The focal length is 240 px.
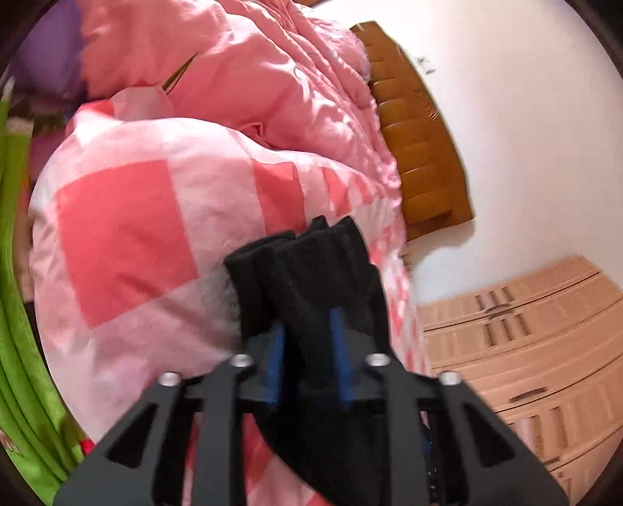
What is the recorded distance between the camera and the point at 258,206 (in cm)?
14.1

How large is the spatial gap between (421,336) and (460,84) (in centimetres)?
182.6

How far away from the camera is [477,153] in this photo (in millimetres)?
1338

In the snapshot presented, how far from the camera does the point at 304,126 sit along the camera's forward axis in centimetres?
33.2

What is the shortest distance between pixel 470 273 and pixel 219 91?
2022 mm

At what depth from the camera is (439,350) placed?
1293mm

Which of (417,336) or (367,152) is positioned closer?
(417,336)

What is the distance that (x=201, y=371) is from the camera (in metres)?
0.09

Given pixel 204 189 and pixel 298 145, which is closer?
pixel 204 189

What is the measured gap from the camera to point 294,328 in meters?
0.11

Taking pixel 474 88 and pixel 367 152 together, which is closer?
pixel 367 152

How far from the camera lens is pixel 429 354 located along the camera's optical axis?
130.8cm

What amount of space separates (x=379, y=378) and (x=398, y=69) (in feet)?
6.46

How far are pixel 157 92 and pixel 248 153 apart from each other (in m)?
0.13

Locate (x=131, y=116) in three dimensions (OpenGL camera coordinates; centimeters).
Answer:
(-15.1, 11.9, -13.5)

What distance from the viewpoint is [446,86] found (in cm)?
124.9

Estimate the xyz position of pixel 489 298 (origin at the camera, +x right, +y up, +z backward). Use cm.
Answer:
(136.9, -31.3, -146.5)

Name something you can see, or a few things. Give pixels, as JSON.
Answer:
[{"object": "wardrobe", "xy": [526, 350]}, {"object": "pants", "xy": [323, 265]}]
